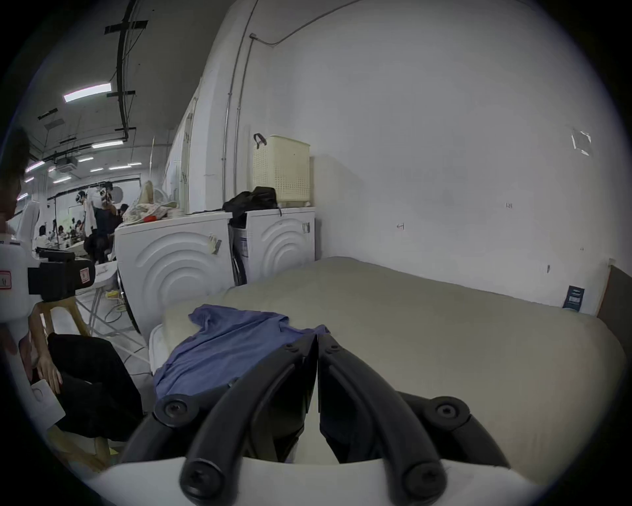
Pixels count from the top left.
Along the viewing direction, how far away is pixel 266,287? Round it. about 82 centimeters
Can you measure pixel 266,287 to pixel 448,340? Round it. about 74 centimeters
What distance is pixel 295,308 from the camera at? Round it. about 65 centimeters
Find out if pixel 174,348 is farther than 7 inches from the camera yes
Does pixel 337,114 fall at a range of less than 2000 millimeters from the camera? yes
